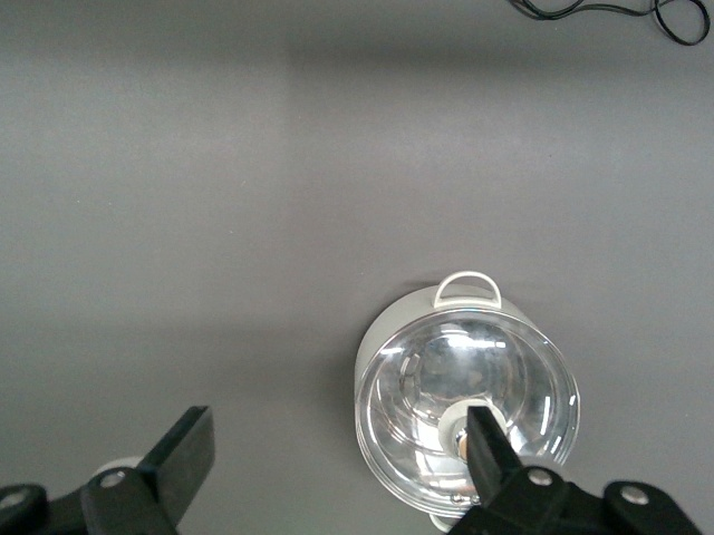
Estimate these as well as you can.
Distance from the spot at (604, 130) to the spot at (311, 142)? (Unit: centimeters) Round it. 37
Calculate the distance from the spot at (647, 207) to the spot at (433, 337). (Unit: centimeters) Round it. 32
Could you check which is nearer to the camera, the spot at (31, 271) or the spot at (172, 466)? spot at (172, 466)
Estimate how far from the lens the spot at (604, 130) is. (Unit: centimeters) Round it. 54
